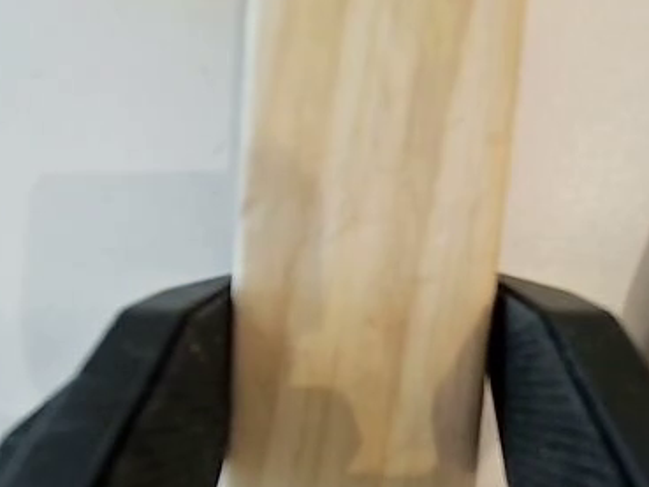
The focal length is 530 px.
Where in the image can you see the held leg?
[382, 178]

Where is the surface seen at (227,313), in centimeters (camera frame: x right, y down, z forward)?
(-1.5, 1.1, 8.3)

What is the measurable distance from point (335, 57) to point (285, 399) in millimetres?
53

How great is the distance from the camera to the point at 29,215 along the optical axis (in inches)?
4.50

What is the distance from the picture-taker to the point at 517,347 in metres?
0.075

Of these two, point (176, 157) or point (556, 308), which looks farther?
point (176, 157)

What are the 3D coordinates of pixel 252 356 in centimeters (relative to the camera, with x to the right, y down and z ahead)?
(-1.1, 1.8, 8.4)

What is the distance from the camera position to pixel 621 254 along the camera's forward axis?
10.3 cm

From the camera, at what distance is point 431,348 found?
0.081 meters

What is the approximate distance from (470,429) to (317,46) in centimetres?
6.3

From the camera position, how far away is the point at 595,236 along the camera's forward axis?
0.339 ft

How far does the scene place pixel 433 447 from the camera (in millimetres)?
83

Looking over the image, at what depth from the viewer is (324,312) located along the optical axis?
0.272 ft

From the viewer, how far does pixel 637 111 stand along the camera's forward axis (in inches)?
4.03

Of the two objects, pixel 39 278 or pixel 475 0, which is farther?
pixel 39 278

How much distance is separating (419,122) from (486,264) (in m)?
0.023

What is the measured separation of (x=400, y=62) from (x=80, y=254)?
0.076m
